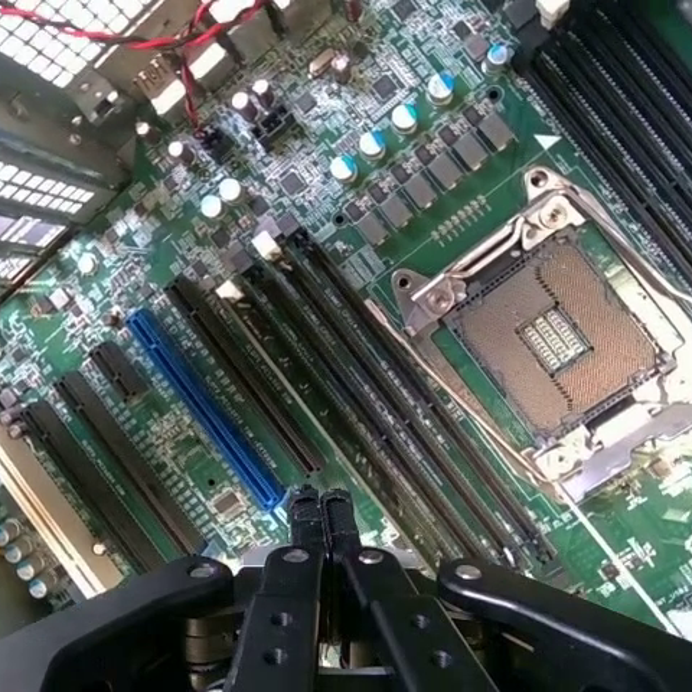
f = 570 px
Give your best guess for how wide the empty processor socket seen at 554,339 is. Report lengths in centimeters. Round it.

For the empty processor socket seen at 554,339, the width is 5 cm.

